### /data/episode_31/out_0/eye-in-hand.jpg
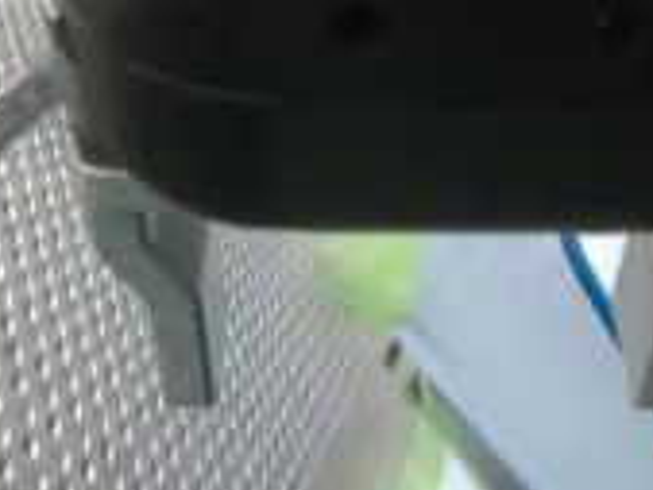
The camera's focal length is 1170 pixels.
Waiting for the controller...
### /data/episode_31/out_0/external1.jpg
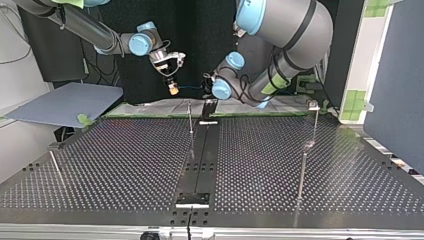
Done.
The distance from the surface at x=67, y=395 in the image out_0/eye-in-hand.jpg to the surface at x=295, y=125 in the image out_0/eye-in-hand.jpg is 0.376 meters.
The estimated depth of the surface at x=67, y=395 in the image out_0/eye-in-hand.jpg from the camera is 0.443 meters.
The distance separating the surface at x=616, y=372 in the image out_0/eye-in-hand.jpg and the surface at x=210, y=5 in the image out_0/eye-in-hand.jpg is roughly 1.177 meters.
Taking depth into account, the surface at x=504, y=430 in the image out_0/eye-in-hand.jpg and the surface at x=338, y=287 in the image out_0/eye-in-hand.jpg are 0.198 meters apart.
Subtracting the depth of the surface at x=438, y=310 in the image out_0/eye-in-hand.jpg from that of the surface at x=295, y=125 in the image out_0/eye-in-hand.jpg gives -0.902 meters.
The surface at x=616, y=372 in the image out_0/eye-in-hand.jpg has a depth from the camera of 1.204 meters.
